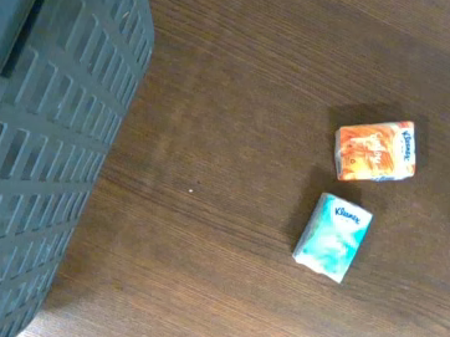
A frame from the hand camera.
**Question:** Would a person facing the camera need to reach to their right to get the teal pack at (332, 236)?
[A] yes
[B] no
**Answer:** B

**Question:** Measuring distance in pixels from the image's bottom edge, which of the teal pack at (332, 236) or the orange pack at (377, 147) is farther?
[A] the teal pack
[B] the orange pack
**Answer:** B

